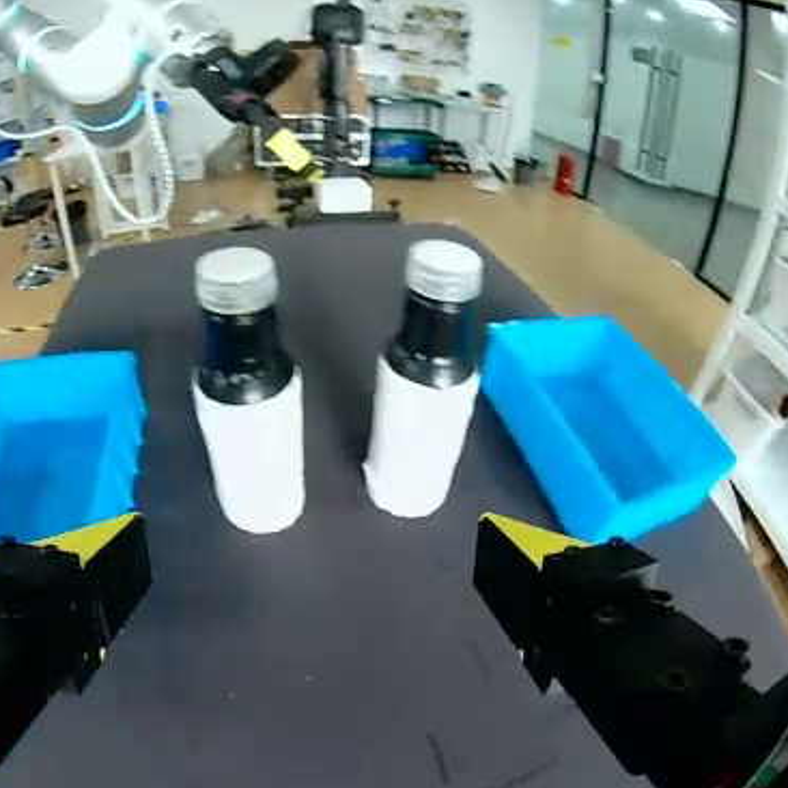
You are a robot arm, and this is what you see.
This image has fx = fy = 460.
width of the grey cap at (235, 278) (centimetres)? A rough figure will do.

Looks like 4 centimetres.

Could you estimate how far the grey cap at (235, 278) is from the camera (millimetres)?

Depth: 209 millimetres.

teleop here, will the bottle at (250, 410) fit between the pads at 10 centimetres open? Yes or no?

yes

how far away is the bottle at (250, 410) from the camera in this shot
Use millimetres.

239 millimetres from the camera.

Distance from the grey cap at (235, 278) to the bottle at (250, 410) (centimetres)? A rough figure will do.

The distance is about 7 centimetres.

